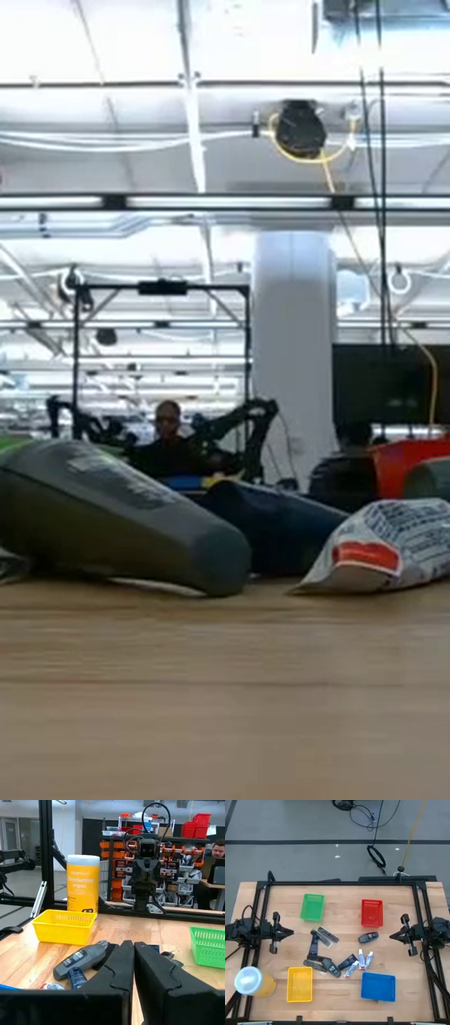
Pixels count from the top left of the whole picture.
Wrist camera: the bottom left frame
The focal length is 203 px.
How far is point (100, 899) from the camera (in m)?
0.762
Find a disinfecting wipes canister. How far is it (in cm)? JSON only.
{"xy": [82, 884], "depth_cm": 63.9}
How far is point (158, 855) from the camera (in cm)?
59.4
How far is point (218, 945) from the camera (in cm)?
52.0
